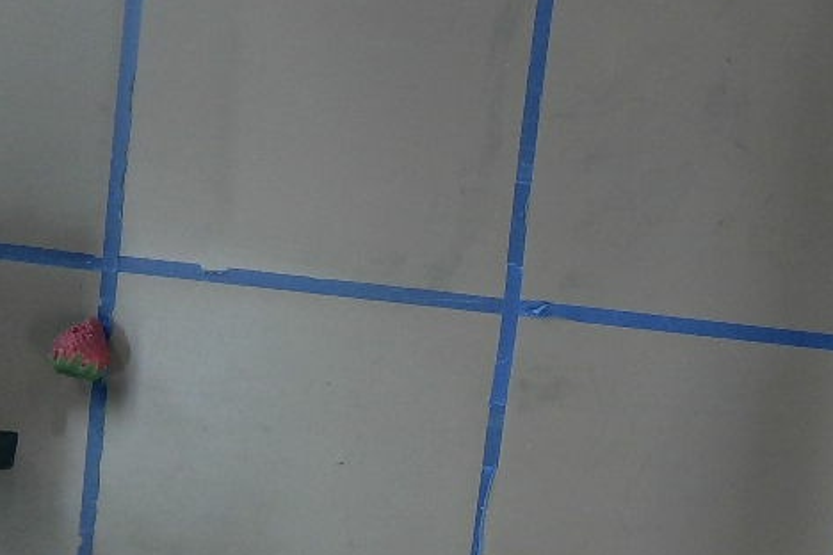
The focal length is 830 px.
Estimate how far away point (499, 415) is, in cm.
51.1
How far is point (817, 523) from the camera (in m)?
0.523
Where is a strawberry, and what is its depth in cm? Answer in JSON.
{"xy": [82, 344], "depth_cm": 47.6}
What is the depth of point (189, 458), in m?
0.507
